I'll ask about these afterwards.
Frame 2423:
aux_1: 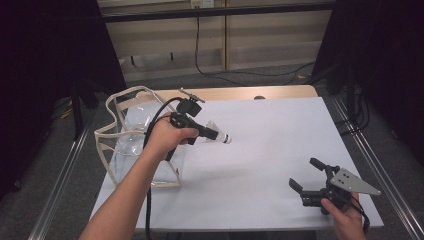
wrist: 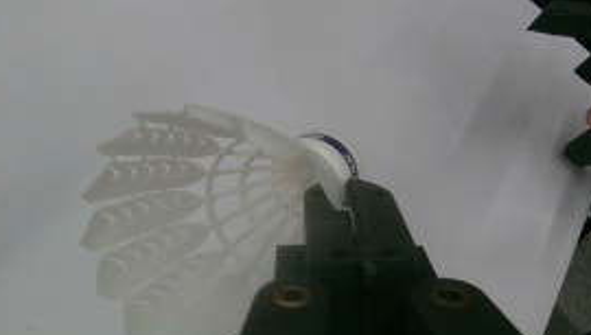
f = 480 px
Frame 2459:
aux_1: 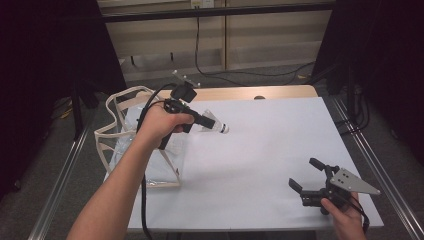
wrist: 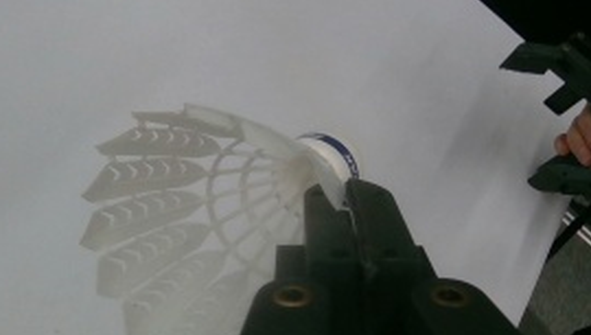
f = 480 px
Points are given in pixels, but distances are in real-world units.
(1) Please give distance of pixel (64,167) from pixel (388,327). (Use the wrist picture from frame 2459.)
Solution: 26.8 centimeters.
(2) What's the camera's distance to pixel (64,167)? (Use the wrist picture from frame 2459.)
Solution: 29.4 centimeters.
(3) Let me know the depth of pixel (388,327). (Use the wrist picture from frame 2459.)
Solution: 7.9 centimeters.
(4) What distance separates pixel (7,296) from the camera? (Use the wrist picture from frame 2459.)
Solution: 25.6 centimeters.
